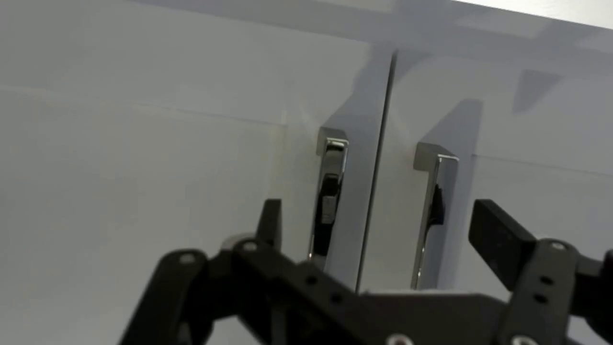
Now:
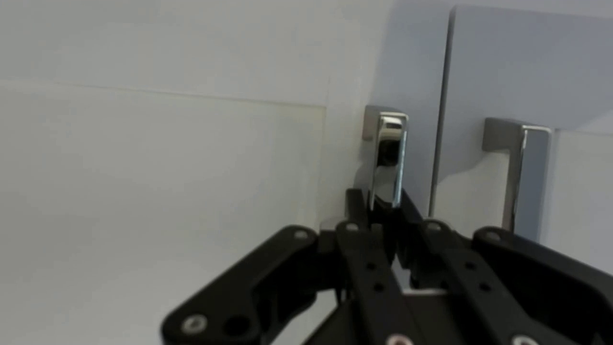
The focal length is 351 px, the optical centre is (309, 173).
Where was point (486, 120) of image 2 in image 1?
[418, 144]
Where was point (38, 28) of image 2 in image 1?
[38, 39]
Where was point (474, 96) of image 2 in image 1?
[409, 123]
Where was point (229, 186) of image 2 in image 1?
[202, 185]
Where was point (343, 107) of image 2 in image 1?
[301, 125]
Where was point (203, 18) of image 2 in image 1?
[185, 41]
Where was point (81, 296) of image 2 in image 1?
[68, 273]
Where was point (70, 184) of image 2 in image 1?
[62, 177]
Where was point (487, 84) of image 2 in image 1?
[420, 114]
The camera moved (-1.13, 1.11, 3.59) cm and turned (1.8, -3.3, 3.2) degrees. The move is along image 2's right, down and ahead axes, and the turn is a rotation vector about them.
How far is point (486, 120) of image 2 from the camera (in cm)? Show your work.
Match in image 1: (418, 144)
Lens distortion: small
Without the rotation = (418, 144) rotated by (-1.8, 3.3, -3.2) degrees = (439, 148)
Shift in x = 439 - 486 = -47 px
Pixels from centre = 439 - 309 = 130 px
Depth = (focal length * move right - pixels from centre * move ahead) / shift = (351 * (-1.13) - 130 * 3.59) / (-47) = (-396.63 - 466.7) / (-47) = -863.33 / (-47) = 18.4 cm
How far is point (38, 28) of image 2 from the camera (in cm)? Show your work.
Match in image 1: (38, 39)
Lens distortion: small
Without the rotation = (38, 39) rotated by (-1.8, 3.3, -3.2) degrees = (65, 71)
Shift in y = 71 - 28 = 43 px
Pixels from centre = 71 - 173 = -102 px
Depth = (focal length * move down - pixels from centre * move ahead) / shift = (351 * 1.11 - (-102) * 3.59) / 43 = (389.61 - (-366.18)) / 43 = 755.79 / 43 = 17.6 cm
